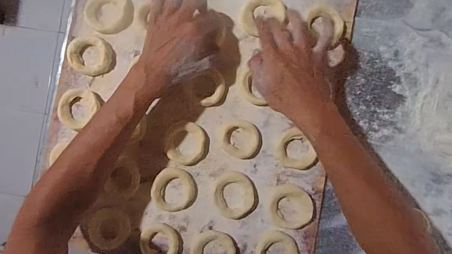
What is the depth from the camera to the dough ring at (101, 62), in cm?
43.7
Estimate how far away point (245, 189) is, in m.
0.421
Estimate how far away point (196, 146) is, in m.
0.426
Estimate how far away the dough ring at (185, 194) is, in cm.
42.8
